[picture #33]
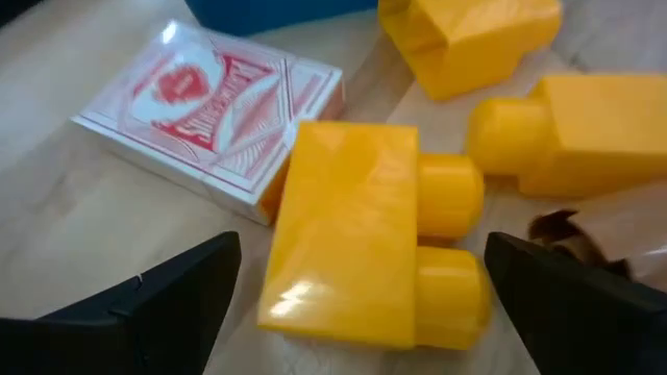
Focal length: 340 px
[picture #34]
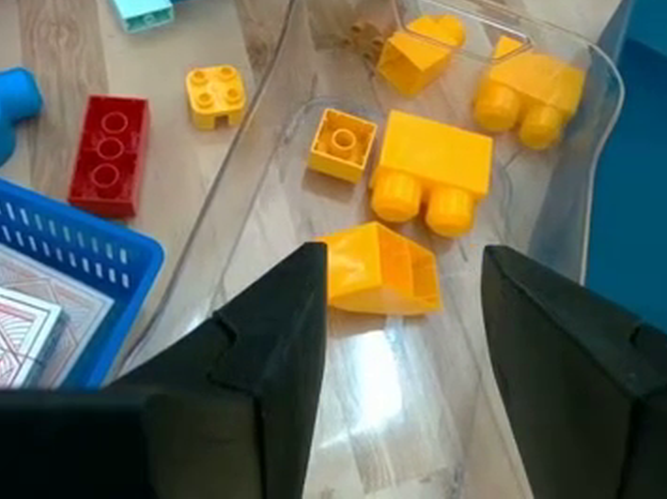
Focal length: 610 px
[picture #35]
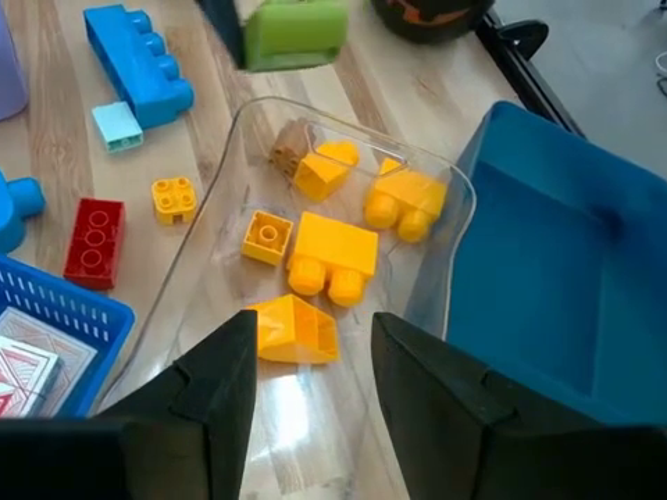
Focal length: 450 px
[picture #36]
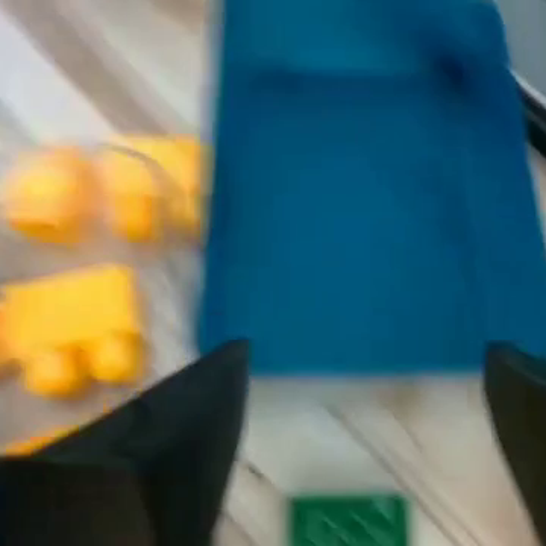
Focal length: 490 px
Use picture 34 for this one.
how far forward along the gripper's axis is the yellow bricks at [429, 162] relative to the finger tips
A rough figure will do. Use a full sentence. Ignoring sideways offset, the yellow bricks at [429, 162] are ahead of the fingertips along the gripper's axis by 227 mm.
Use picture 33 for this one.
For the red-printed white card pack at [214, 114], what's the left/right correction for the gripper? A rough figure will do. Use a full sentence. The lateral move that lines the hand up with the red-printed white card pack at [214, 114] is 56 mm left.
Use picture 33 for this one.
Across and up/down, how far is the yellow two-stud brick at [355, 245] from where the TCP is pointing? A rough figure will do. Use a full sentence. Getting the TCP in line with the yellow two-stud brick at [355, 245] takes 5 mm left and 12 mm up.
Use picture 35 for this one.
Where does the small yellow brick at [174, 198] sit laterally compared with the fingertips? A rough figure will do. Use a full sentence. The horizontal offset in the image from the tool tip to the small yellow brick at [174, 198] is 90 mm left.
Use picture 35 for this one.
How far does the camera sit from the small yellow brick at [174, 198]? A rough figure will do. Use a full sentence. The scene depth at the small yellow brick at [174, 198] is 357 mm.
